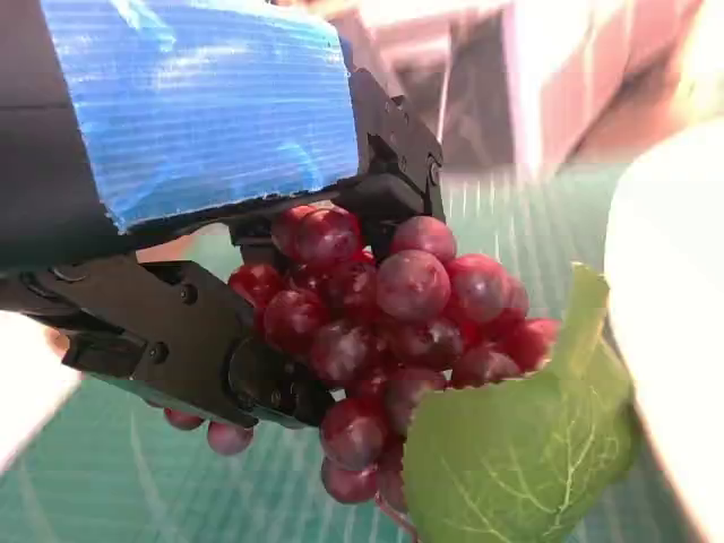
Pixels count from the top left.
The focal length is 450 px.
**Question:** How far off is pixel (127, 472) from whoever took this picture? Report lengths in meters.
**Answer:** I'd say 0.21m.

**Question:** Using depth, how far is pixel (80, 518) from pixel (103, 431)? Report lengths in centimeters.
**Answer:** It comes to 5cm.

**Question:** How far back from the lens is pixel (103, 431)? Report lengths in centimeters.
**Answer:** About 24cm.

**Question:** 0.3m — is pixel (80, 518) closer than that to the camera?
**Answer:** yes

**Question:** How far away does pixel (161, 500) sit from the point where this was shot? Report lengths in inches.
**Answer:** 8in from the camera.

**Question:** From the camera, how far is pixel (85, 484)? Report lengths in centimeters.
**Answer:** Somewhere near 21cm.

